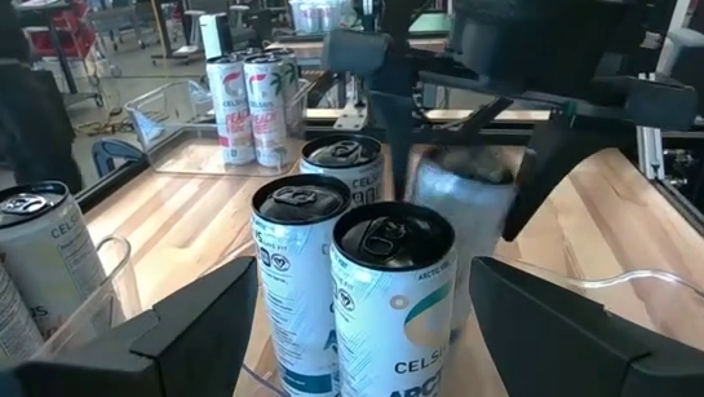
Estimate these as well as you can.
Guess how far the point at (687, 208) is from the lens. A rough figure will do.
0.50 m.
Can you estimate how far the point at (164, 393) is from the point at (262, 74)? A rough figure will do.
0.56 m.
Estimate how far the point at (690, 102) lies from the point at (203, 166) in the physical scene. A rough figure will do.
0.61 m.
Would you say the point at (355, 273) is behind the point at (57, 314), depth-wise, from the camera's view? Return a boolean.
False
